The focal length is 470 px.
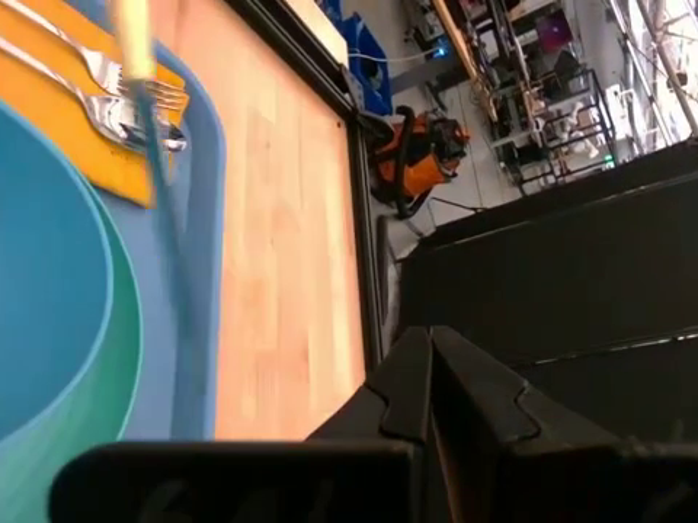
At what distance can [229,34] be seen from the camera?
0.508 meters

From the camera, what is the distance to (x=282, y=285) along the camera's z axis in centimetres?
47.7

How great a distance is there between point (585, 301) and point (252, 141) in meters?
2.048

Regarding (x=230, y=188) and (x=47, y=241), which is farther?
(x=230, y=188)

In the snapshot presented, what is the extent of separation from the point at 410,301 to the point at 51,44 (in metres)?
2.468

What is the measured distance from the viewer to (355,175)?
68.2 cm

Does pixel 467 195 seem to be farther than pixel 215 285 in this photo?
Yes

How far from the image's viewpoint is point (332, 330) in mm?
530

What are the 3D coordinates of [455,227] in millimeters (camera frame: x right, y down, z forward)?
(707, -224, 3064)

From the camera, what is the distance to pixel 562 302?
7.167ft

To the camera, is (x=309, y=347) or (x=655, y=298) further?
(x=655, y=298)

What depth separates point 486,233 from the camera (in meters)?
2.744

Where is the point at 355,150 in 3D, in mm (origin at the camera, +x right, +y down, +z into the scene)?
(11, -164, 697)

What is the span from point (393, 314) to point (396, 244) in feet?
1.634

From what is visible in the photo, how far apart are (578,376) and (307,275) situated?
5.966 feet

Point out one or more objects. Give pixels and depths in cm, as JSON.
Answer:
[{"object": "fork", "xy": [117, 90], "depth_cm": 34.8}, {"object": "napkin", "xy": [45, 102], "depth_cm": 30.2}]

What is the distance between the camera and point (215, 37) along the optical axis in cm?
48.6

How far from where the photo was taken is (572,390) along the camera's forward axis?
1.932 m
